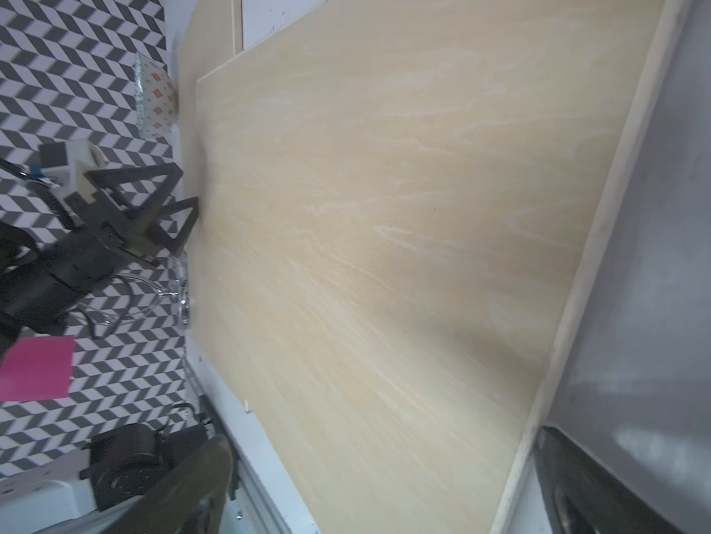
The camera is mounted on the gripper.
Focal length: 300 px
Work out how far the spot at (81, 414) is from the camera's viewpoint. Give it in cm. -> 59.3 centimetres.
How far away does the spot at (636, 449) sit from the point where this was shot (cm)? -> 8.5 centimetres.
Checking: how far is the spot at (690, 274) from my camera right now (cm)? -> 7.5 centimetres.
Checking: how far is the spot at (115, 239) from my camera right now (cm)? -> 31.3 centimetres.
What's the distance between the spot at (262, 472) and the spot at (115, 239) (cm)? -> 27.6 centimetres.
